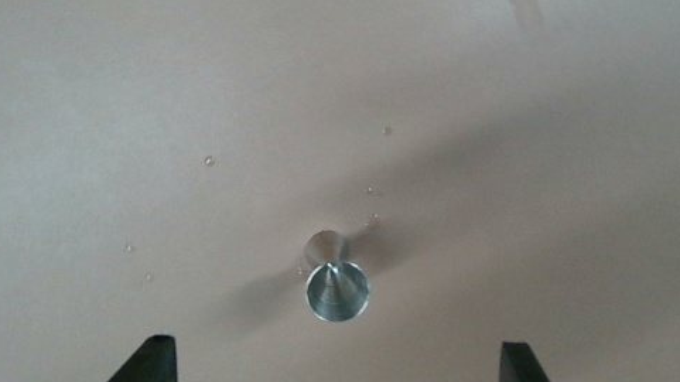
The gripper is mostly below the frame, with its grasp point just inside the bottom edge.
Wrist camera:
* **fingertip-to-metal jigger lateral offset:** Left: 0.7 inches
* **approach-axis distance from the gripper tips to the metal jigger:** 9.9 inches
